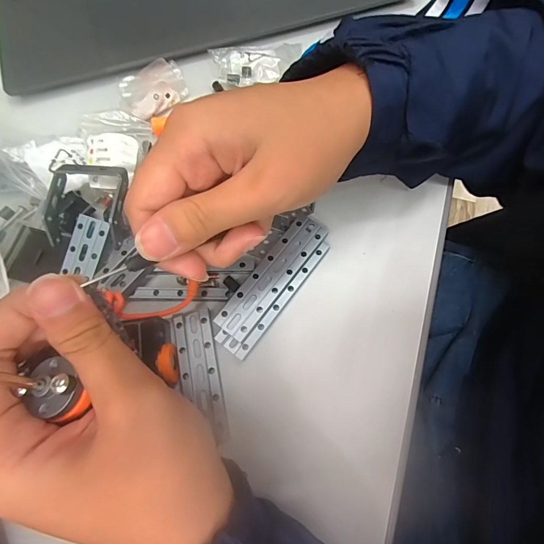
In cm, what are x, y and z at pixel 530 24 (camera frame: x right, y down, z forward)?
(15.5, -14.9, 21.6)

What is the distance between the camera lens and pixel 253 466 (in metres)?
0.21

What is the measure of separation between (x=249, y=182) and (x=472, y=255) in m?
0.37

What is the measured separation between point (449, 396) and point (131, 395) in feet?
1.11

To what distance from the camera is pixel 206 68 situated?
297 mm

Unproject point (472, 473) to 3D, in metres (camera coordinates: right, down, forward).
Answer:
(0.175, 0.176, 0.313)

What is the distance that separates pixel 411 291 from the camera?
0.25 meters

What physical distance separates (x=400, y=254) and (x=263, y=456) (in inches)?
6.37

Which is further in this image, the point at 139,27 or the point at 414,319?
the point at 139,27

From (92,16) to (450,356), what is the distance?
1.487 feet

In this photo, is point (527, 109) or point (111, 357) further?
point (527, 109)

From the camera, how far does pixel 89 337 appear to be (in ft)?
0.43

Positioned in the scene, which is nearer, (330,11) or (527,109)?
(527,109)

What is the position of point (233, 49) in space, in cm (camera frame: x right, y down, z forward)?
(-3.2, -18.4, 29.7)

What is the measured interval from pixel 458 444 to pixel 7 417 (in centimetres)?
36.2

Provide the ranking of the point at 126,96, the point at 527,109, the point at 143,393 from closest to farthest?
the point at 143,393 < the point at 527,109 < the point at 126,96

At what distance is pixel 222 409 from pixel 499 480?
8.81 inches

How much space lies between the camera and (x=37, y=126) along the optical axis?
285mm

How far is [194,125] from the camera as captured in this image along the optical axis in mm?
137

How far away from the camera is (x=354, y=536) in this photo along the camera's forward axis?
194 mm

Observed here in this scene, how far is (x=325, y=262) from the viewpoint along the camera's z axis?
0.25 metres

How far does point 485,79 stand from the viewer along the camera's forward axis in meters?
0.20

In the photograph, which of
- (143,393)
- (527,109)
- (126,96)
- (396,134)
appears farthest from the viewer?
(126,96)
